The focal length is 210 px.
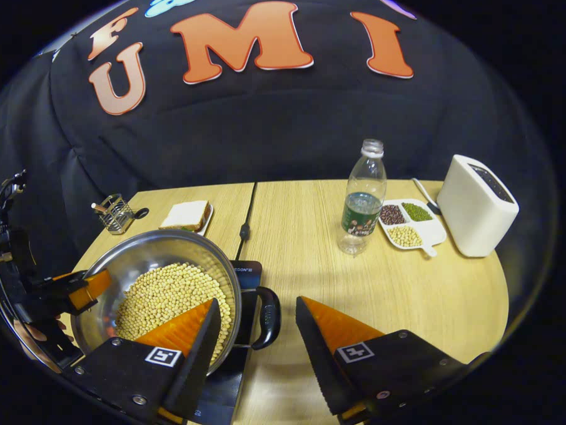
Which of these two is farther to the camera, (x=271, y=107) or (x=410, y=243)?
(x=271, y=107)

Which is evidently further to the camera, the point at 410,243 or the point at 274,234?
the point at 274,234

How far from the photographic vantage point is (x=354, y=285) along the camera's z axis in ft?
0.96

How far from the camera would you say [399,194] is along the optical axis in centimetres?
47.5

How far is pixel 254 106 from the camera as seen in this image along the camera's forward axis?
46.1 cm

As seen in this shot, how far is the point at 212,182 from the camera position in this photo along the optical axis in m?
0.63

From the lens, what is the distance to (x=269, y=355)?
205mm

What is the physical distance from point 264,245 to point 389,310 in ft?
0.87

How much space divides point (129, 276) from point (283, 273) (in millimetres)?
250

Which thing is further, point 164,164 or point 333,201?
point 164,164

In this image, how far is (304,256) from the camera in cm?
35.0

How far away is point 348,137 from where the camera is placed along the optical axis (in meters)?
0.52

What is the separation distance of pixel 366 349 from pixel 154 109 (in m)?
0.67

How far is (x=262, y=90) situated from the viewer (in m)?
0.43

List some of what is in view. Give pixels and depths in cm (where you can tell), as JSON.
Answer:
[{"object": "cooktop", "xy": [227, 385]}, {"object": "counter", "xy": [352, 278], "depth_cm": 30.2}]

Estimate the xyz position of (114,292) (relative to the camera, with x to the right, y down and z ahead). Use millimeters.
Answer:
(-238, 134, 189)

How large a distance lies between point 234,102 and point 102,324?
1.985 ft

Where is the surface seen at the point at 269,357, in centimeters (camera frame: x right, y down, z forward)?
(-0.9, 22.1, 20.2)
